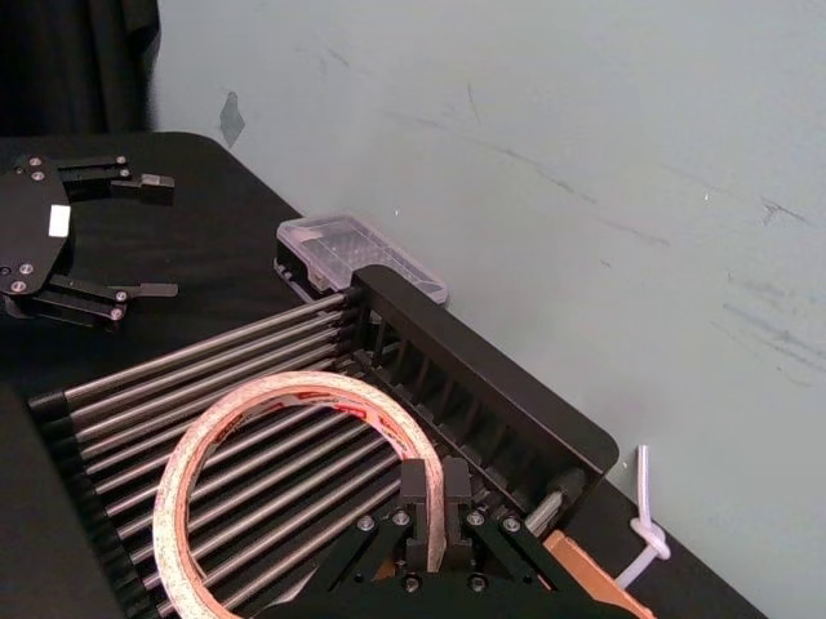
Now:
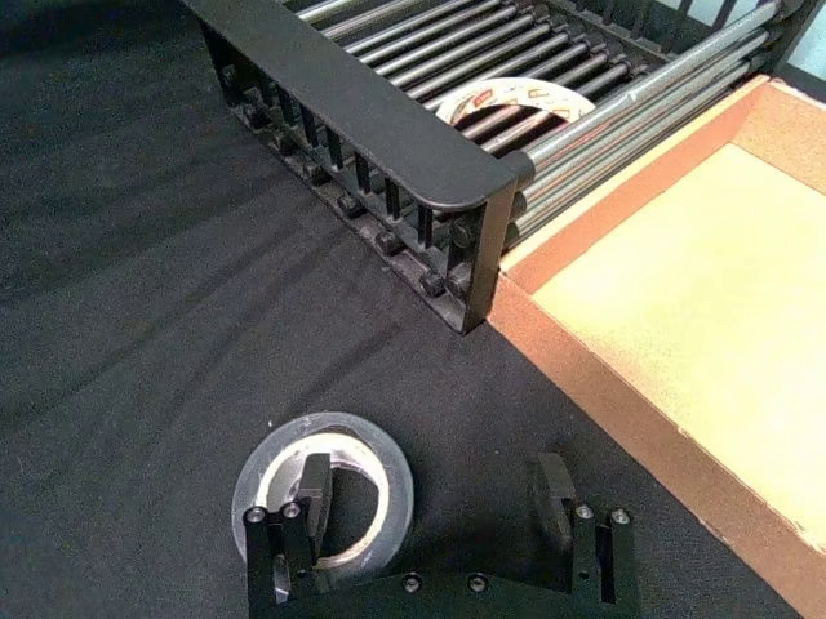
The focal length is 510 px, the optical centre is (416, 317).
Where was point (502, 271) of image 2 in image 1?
out of view
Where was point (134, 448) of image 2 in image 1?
out of view
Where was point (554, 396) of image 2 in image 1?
out of view
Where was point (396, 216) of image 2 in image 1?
out of view
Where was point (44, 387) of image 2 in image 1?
out of view
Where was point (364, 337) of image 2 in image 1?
out of view
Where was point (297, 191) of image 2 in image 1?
out of view
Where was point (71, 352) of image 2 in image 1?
out of view
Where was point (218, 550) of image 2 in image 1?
out of view
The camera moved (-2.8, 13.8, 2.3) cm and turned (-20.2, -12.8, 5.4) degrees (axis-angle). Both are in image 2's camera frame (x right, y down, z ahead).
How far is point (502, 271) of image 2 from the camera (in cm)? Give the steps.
Match in image 1: out of view, so can't triangulate
Depth by eye ≈ 19.7 cm
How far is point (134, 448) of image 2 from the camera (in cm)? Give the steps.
Match in image 1: out of view, so can't triangulate
Depth by eye ≈ 20.0 cm
